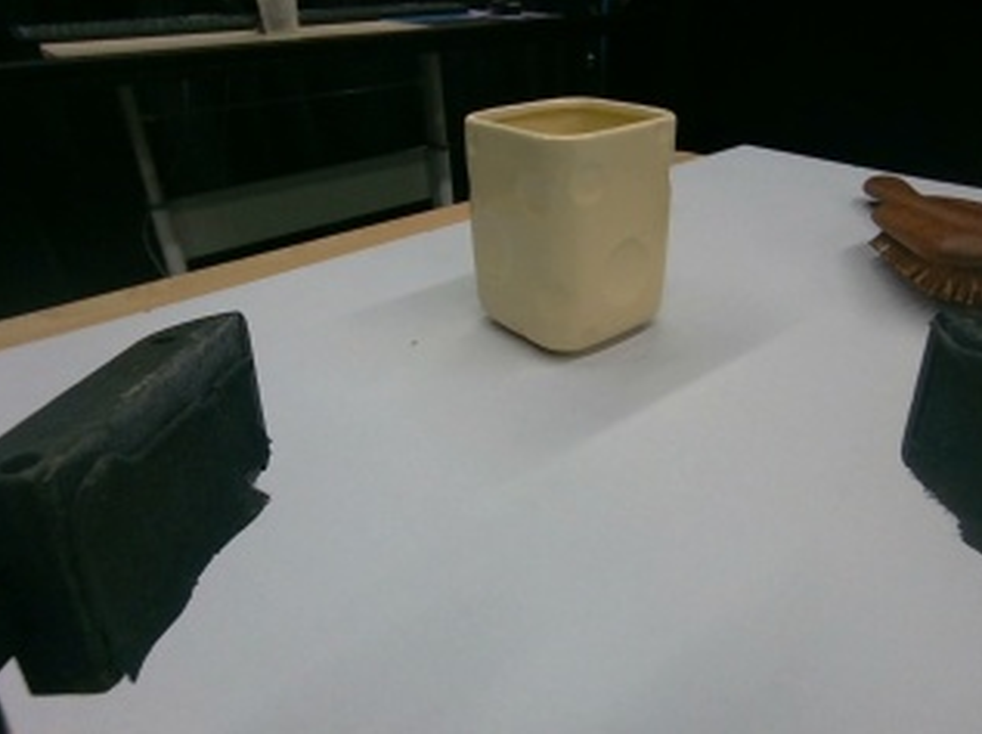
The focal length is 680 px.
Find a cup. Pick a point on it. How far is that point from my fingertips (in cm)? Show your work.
Where the fingertips would meet: at (568, 333), depth ≈ 10.8 cm
Cup: at (568, 156), depth ≈ 28.5 cm
Forward = object depth − fingertip depth = 28.5 − 10.8 = 17.7 cm
Right of the fingertips ≈ 0.8 cm
Down from the fingertips ≈ -8.3 cm
Distance = √(forward² + right² + down²) = √(17.7² + 0.8² + (-8.3)²) = 19.6 cm
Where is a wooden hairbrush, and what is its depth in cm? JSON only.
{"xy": [980, 255], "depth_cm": 34.1}
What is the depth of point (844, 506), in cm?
24.7
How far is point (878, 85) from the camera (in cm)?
95.5
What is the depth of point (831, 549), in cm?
22.9
